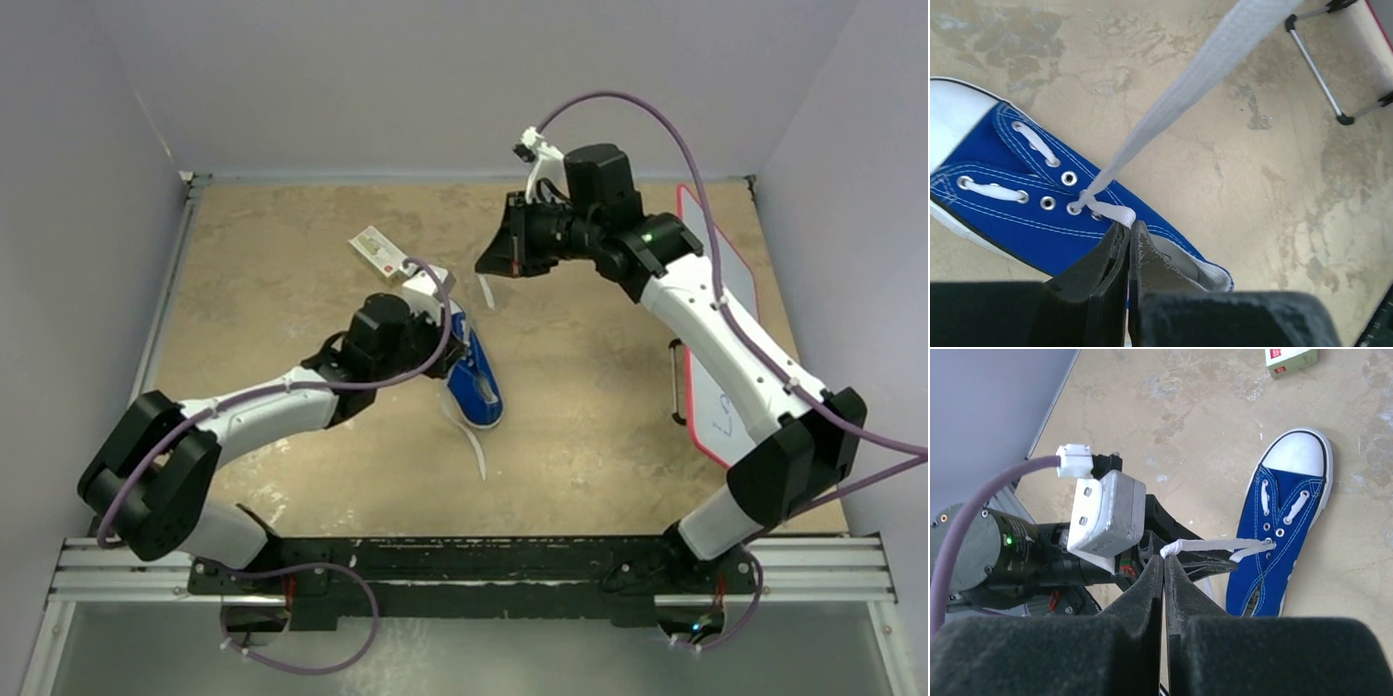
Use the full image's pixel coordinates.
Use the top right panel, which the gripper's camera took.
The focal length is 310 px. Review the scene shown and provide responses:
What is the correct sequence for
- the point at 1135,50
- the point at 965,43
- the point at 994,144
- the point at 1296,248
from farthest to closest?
1. the point at 1296,248
2. the point at 1135,50
3. the point at 965,43
4. the point at 994,144

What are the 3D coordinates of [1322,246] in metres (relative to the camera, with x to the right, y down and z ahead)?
(0.174, 0.080, 0.343)

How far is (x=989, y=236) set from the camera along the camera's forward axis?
0.19 m

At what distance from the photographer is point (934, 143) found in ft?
0.60

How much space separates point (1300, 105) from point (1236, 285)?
0.23 m

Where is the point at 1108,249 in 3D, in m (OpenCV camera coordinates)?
(-0.018, 0.025, 0.102)

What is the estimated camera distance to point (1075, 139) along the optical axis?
0.852ft

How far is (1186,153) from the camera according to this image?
0.30 meters

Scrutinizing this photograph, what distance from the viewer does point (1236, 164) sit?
0.32m

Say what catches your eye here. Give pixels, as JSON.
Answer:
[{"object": "taut lace", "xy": [1182, 90]}]

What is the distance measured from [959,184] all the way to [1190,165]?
0.19m

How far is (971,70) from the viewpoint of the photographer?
23.9cm

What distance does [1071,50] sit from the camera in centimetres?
27.8

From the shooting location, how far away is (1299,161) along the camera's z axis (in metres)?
0.36

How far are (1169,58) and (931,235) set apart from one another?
25.8 centimetres

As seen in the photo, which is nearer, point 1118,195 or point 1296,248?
point 1118,195

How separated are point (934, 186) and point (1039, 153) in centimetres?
6.6

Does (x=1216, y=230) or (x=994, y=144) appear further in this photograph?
(x=1216, y=230)
